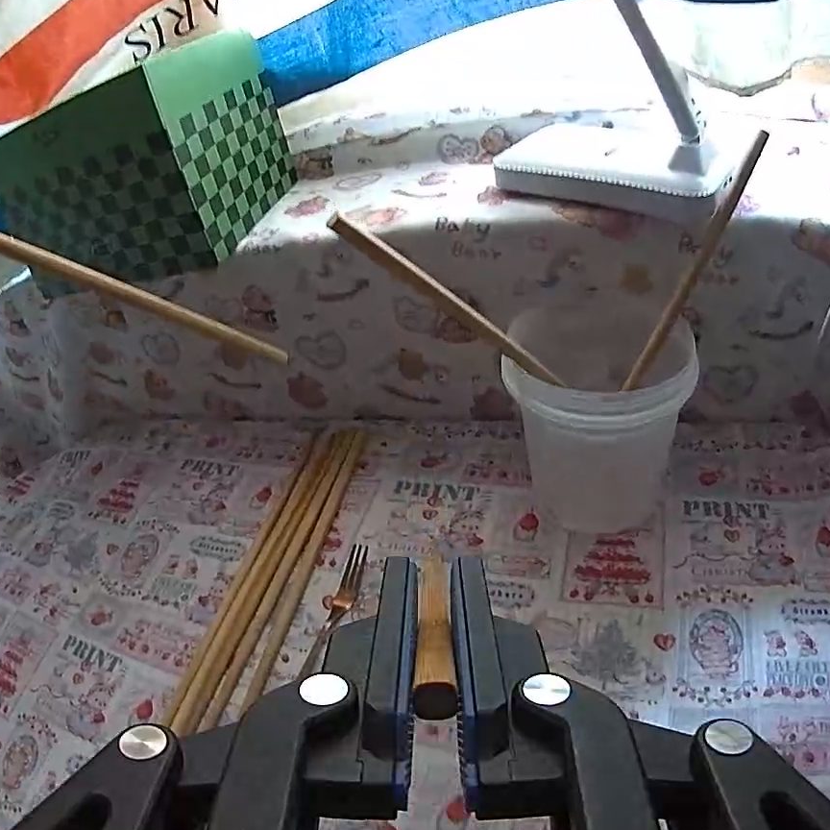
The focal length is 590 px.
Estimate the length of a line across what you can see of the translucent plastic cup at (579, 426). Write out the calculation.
Physical size ≈ 12.4 cm
Opposite edges: (552, 512), (619, 303)
Size in the image = √((619 − 552)² + (512 − 303)²) = 219 px
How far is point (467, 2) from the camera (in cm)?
31.4
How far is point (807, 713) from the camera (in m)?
0.207
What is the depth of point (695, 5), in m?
0.199
